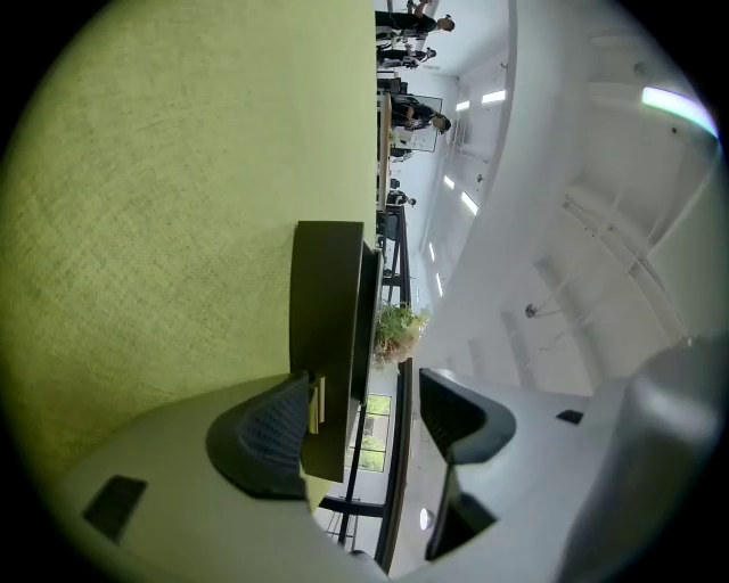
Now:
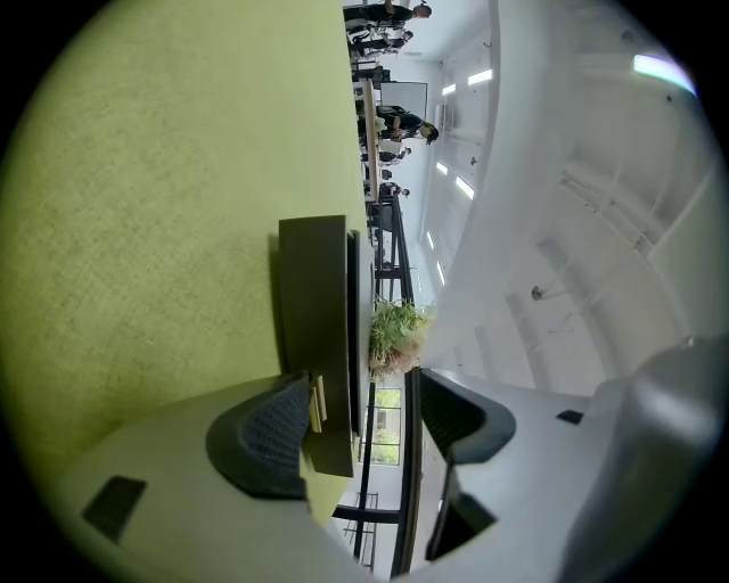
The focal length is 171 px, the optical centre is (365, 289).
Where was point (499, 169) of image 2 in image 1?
[503, 188]
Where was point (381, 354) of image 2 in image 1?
[384, 343]
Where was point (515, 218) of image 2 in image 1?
[515, 236]
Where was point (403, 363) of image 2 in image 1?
[400, 355]
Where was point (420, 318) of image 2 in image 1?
[417, 317]
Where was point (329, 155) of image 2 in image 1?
[358, 184]
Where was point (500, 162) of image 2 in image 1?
[505, 182]
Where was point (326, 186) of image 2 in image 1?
[354, 210]
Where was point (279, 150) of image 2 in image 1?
[336, 192]
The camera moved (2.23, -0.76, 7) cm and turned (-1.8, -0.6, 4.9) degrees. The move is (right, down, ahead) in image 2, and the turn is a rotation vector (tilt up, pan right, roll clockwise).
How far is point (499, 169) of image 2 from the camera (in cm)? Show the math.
In image 1: (503, 188)
Lens distortion: too large to triangulate
Depth ≈ 154.7 cm
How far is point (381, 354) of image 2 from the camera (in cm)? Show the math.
In image 1: (384, 343)
Lens distortion: small
Without the rotation = (384, 343) rotated by (1.8, 0.6, -4.9) degrees = (390, 335)
Disparity in y = 335 - 354 = -19 px
Pixels from centre = 335 - 289 = 46 px
Depth = (focal length * move down - pixels from centre * move ahead) / disparity = (171 * (-0.76) - 46 * 7) / (-19) = (-129.96 - 322) / (-19) = -451.96 / (-19) = 23.8 cm
